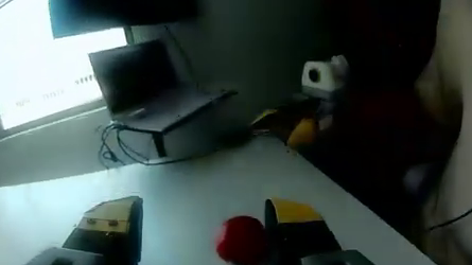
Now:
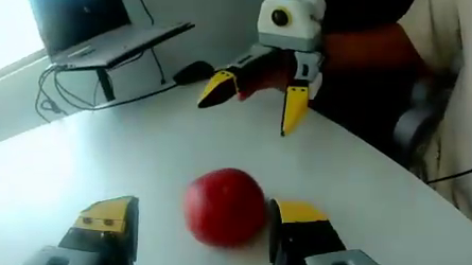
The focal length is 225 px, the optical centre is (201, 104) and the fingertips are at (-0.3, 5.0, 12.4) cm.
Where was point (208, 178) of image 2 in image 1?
[233, 218]
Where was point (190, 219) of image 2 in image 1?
[215, 245]
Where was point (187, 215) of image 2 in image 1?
[214, 243]
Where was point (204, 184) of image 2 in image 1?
[230, 223]
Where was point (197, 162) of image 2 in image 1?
[230, 210]
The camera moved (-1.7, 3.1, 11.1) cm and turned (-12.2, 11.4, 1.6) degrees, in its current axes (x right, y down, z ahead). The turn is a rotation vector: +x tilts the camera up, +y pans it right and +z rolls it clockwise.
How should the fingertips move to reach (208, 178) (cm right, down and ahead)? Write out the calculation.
In image 1: (233, 218)
Lens distortion: too large to triangulate
Estimated depth: about 15.7 cm
Right of the camera: about 0.5 cm
Down from the camera: about 5.4 cm
Offset = (right, down, depth) - fingertips = (0.5, 5.4, 15.7) - (-0.3, 5.0, 12.4) = (0.8, 0.4, 3.3) cm
Between the fingers? no
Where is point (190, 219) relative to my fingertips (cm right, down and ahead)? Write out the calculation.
In image 1: (215, 245)
Lens distortion: too large to triangulate
Estimated depth: about 14.8 cm
Right of the camera: about -0.8 cm
Down from the camera: about 8.4 cm
Offset = (right, down, depth) - fingertips = (-0.8, 8.4, 14.8) - (-0.3, 5.0, 12.4) = (-0.5, 3.4, 2.4) cm
Between the fingers? no
